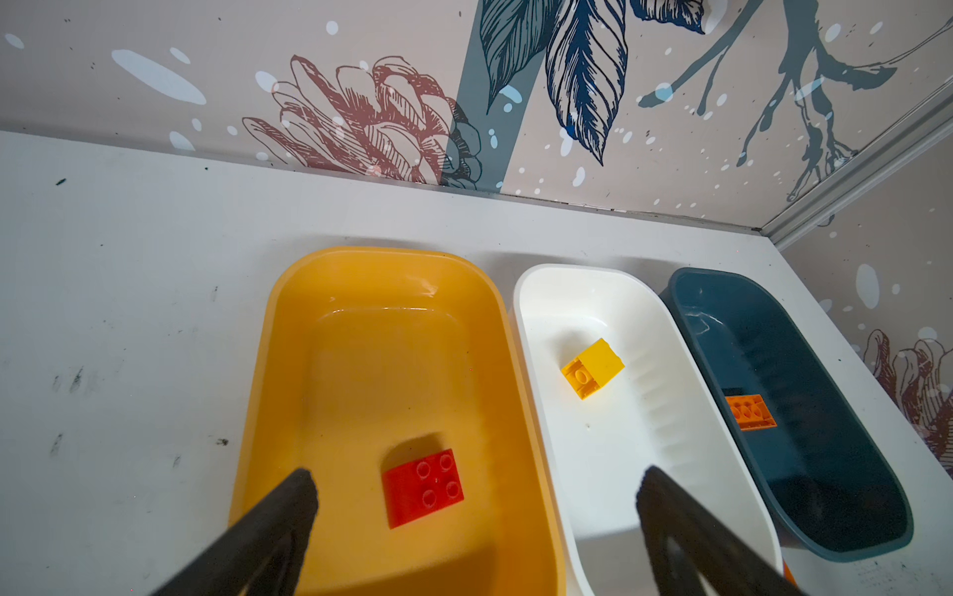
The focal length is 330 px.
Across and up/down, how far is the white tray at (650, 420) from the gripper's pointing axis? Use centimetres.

It's 16.6 cm right and 15.6 cm down in the gripper's frame.

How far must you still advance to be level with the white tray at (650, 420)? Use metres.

The white tray at (650, 420) is 0.167 m ahead.

